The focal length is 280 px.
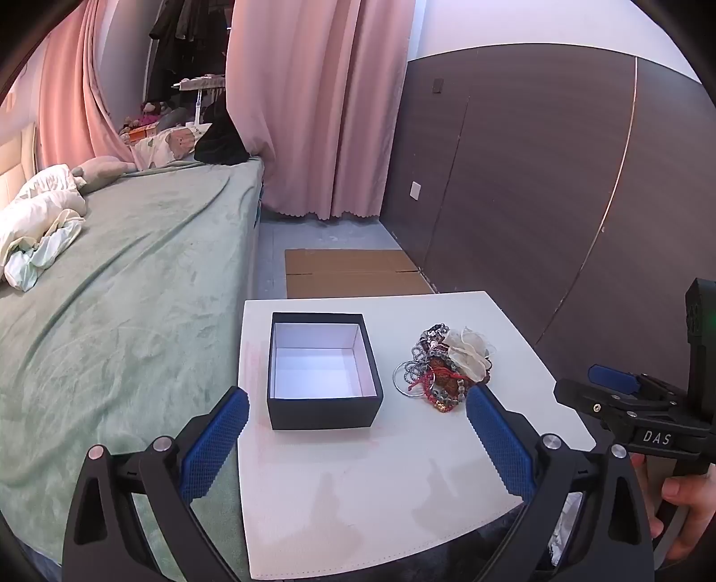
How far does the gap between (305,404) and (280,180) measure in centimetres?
159.4

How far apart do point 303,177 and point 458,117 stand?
95.3cm

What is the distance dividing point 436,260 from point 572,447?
111.6 centimetres

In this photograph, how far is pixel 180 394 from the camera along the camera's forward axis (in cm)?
25.6

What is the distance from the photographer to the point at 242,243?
1.880 ft

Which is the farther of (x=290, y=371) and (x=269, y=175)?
(x=269, y=175)

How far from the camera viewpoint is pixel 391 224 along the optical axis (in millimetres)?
1727

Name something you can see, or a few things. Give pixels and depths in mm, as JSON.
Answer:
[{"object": "box", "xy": [325, 371], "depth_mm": 321}]

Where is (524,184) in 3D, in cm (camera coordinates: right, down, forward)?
(54.6, -40.1, 72.1)

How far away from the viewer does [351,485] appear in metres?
0.218

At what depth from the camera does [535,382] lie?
1.127 feet

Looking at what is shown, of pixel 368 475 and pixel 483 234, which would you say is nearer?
pixel 368 475

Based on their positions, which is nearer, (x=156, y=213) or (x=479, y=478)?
(x=479, y=478)

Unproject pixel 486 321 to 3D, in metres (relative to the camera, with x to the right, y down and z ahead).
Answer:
(0.223, 0.027, 0.442)

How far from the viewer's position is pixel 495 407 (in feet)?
0.280

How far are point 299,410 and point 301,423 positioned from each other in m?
0.026

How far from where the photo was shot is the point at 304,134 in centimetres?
132.7

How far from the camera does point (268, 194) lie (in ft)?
5.121
